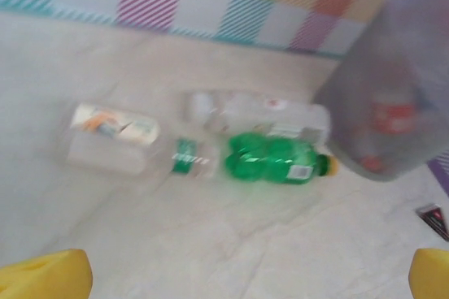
Q: Where should a robot be, left or right of the grey translucent bin at <423, 72>, to push it away from the side edge of the picture it's nearest?
A: right
Q: If you push the grey translucent bin at <423, 72> toward the centre of the photo, on which side of it are you, left or right?
A: right
Q: Numbering the items starting from the image's left edge, which gets number 1, the green bottle at <272, 158> or the red-labelled bottle at <390, 117>?
A: the green bottle
Q: Does hugging the right side of the frame give less or more clearance from the red-labelled bottle at <390, 117> than hugging the left side?
A: less
